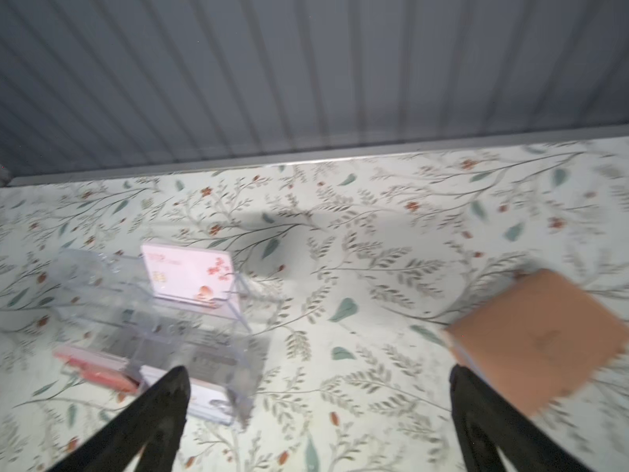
Question: Tell which is farther away: the point at 380,329 or the point at 485,335.
Answer: The point at 380,329

Question: the point at 195,144 vs the point at 45,164, which is further away
Answer: The point at 45,164

Question: what is distance between the point at 98,434 and the point at 380,329
Measure in cm.
Answer: 22.7 centimetres

Question: Which one is less deep in the scene, the point at 491,327 or the point at 98,434?
Answer: The point at 98,434

Question: Give the depth of the point at 493,333 relative to the camera. Measure in cm.
Answer: 20.8 centimetres

Question: What's the straight distance from the point at 195,144 over to the point at 491,327? Measure in cm.
Answer: 47.8 centimetres

